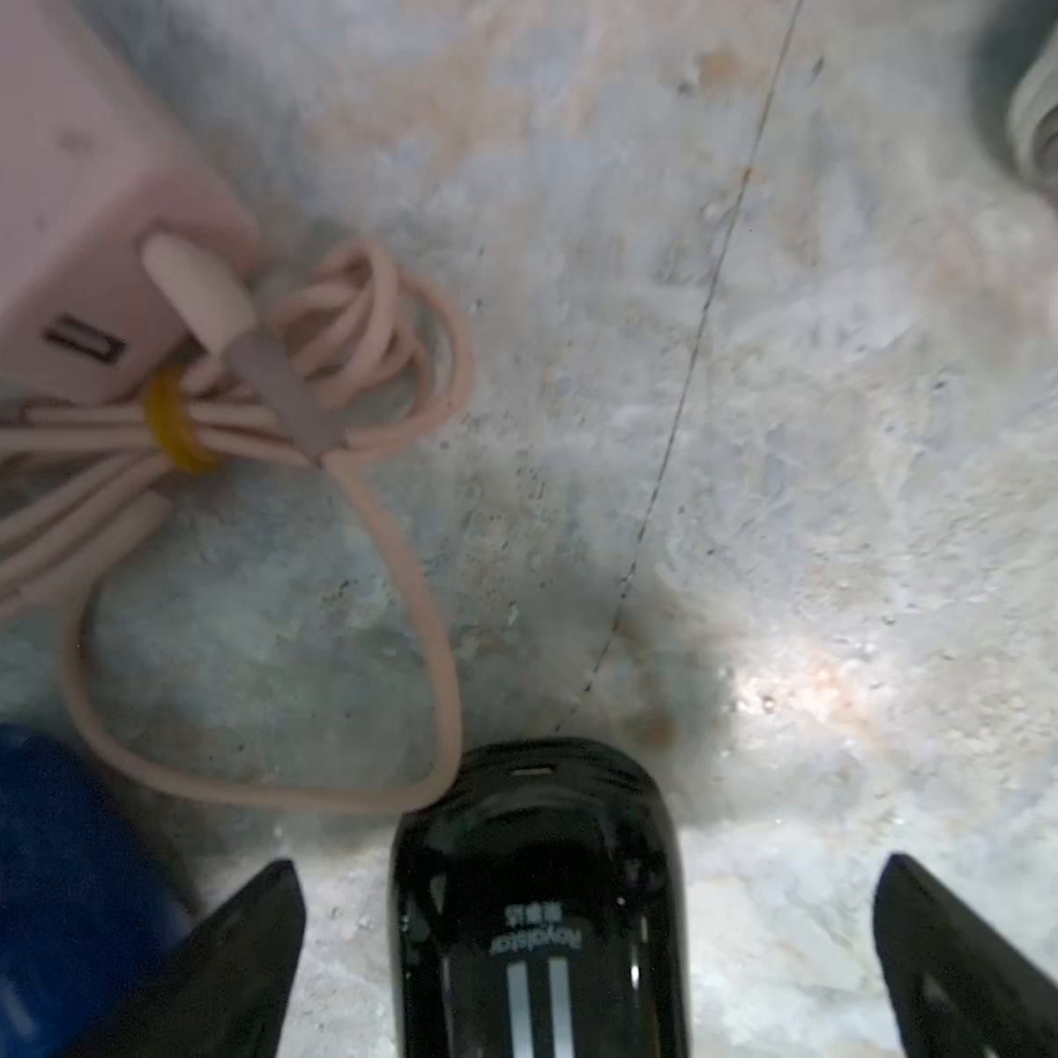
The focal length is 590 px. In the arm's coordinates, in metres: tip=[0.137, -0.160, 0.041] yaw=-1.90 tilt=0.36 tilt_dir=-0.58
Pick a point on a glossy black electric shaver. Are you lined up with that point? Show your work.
Glossy black electric shaver: at (540, 915)
Where the gripper would land: (581, 827)
Gap right in the image ≈ -0.007 m
Gap up in the image ≈ -0.012 m
Image right, in the arm's axes = (cos(yaw), sin(yaw)) = (cos(-1.90), sin(-1.90)) = (-0.323, -0.946)
Image up, in the arm's axes = (-sin(yaw), cos(yaw)) = (0.946, -0.323)
Move = gap right × image right + gap up × image up = -0.007 × (-0.323, -0.946) + (-0.012) × (0.946, -0.323) = (-0.009, 0.010) m
Goal = tip + move = (0.137, -0.160) + (-0.009, 0.010) = (0.128, -0.150) m
Length of the move = √((-0.009)² + 0.010²) = 0.013 m
Lined up (within 0.02 m)? 0.013 < 0.02, so yes
